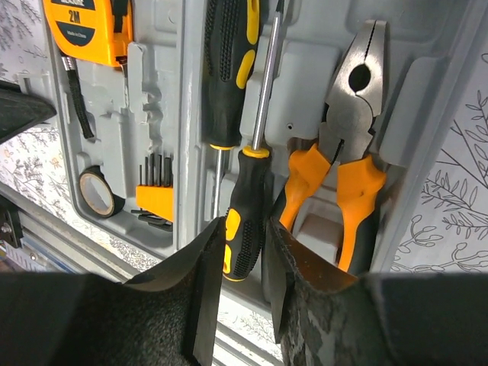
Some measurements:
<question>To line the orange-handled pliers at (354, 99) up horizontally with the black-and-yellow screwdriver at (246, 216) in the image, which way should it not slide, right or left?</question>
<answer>Right.</answer>
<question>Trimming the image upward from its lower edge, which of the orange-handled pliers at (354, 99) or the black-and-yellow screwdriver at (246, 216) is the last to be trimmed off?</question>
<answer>The orange-handled pliers.</answer>
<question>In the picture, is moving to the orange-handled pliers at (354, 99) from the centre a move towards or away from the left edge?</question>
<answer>Away from.</answer>
